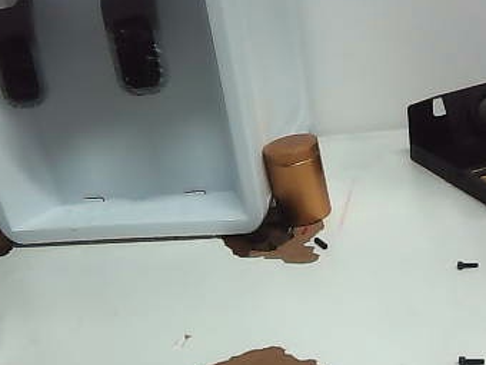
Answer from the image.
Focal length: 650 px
Give me the width of the copper cylinder at pixel (290,158), please. Don't use digits.
Five centimetres.
Need the copper cylinder at pixel (290,158)'s length. Don't use digits.
Eight centimetres.
What is the distance between the camera and the copper cylinder at pixel (290,158)? Don't use digits.
Fifty-three centimetres.
